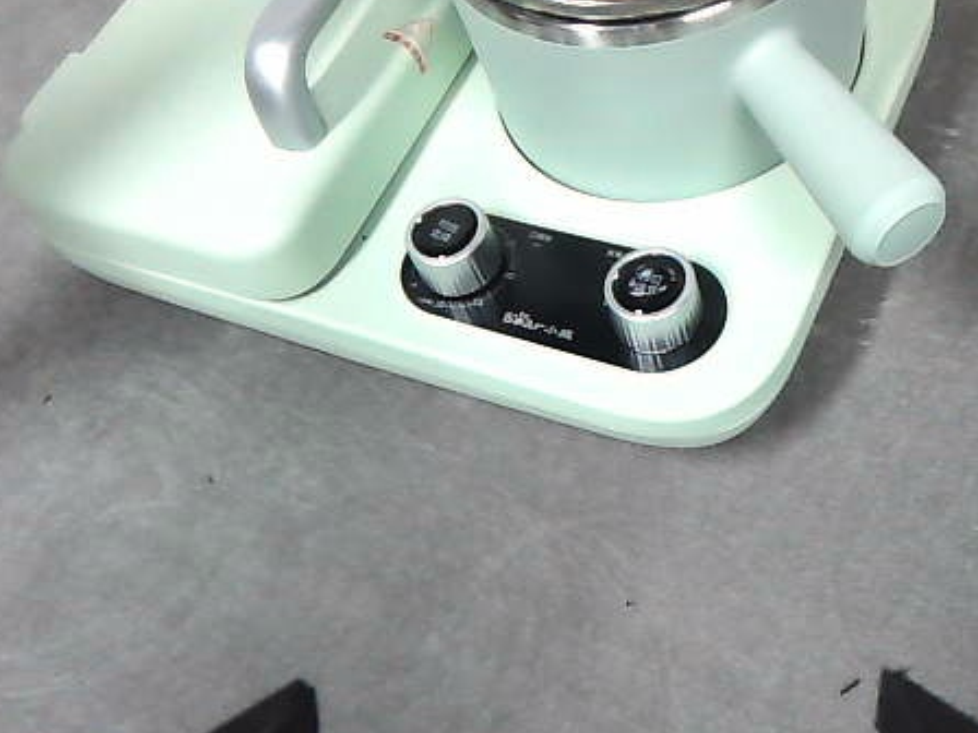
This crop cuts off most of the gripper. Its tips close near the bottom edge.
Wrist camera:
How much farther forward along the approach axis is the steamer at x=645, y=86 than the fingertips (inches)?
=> around 10.1 in
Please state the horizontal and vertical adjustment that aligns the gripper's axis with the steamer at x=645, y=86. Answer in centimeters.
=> 1.6 cm to the right / 7.4 cm up
